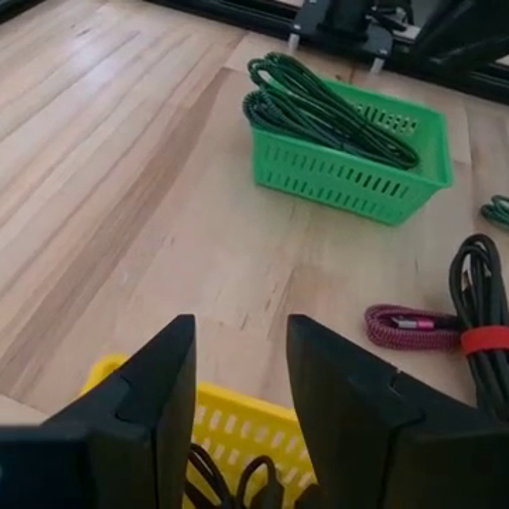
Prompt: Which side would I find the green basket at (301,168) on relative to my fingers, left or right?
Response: For alignment with the green basket at (301,168), the direction of travel is right.

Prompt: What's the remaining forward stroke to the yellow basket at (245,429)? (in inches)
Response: The along-axis distance from the fingertips to the yellow basket at (245,429) works out to 2.5 in.

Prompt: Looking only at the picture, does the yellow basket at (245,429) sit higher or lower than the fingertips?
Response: In the picture, the yellow basket at (245,429) appears lower than the fingertips.

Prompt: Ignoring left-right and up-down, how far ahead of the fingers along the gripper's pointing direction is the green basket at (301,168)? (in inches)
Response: Moving straight along its axis, the tool tip reaches the level of the green basket at (301,168) after 10.1 in.

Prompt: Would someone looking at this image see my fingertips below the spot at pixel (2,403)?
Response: No.

